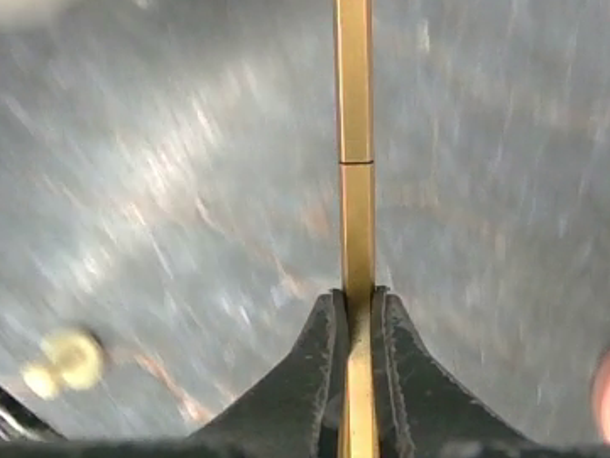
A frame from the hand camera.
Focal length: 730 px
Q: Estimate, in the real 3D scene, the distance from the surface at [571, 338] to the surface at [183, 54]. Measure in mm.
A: 179 millimetres
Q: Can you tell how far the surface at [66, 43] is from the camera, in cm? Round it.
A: 28 centimetres
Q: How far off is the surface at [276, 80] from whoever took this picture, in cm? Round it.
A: 27 centimetres
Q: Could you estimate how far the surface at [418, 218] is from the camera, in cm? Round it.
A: 27 centimetres
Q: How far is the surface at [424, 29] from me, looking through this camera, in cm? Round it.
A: 26 centimetres
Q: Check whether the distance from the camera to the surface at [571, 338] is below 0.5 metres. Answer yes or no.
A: yes
